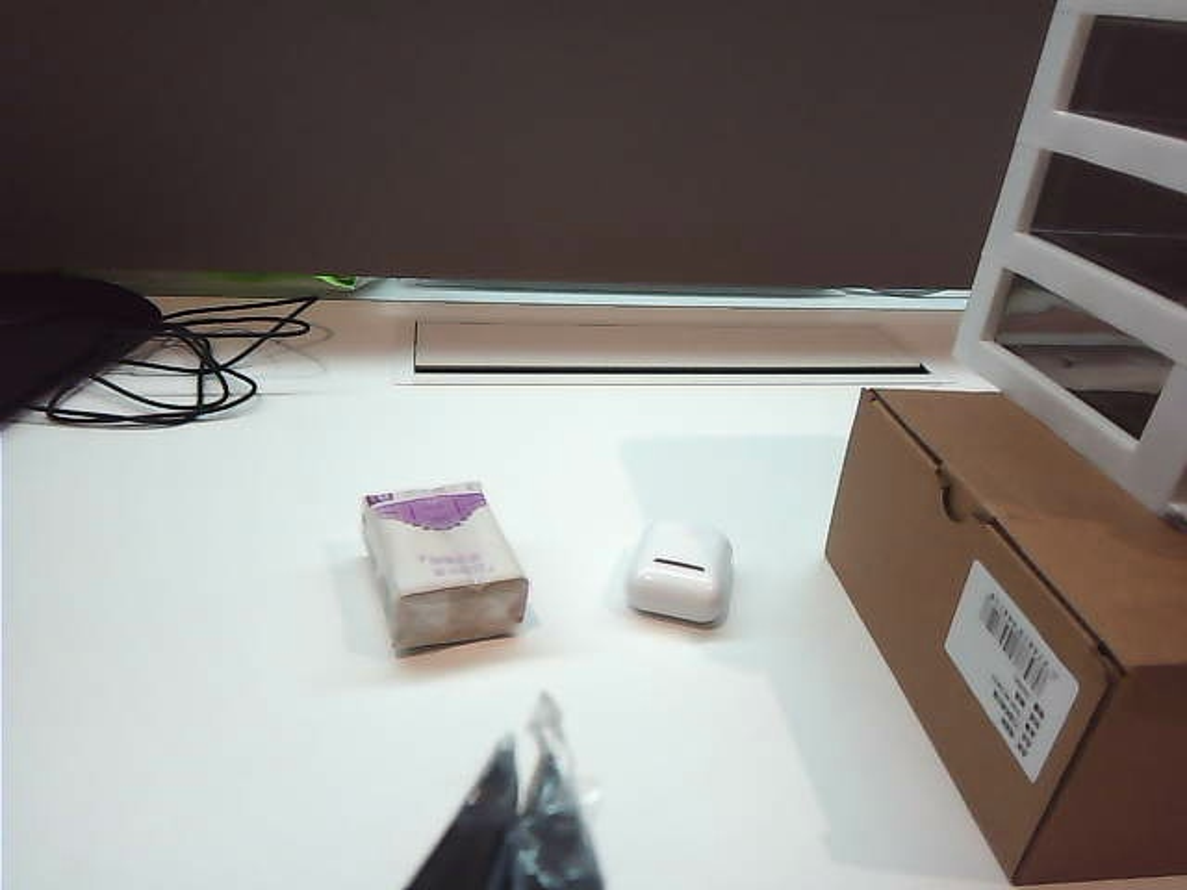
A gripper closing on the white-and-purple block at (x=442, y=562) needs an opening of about 5.5 centimeters.
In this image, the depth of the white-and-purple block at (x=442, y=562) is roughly 33.5 centimeters.
